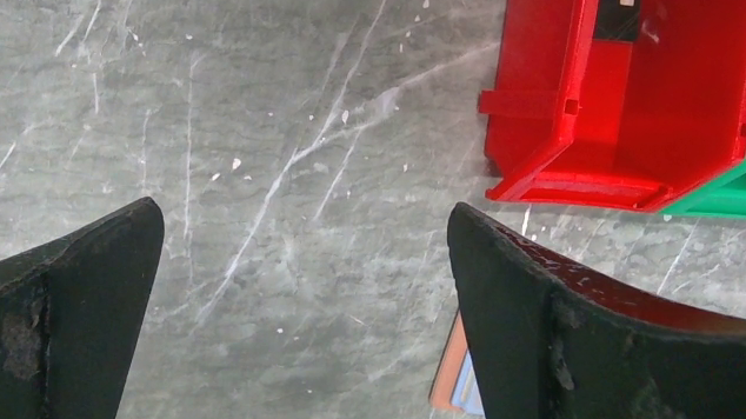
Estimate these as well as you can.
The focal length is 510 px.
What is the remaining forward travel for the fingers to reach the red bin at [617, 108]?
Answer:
15.4 centimetres.
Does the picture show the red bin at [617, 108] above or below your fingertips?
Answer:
Above.
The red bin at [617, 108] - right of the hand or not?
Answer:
Yes.
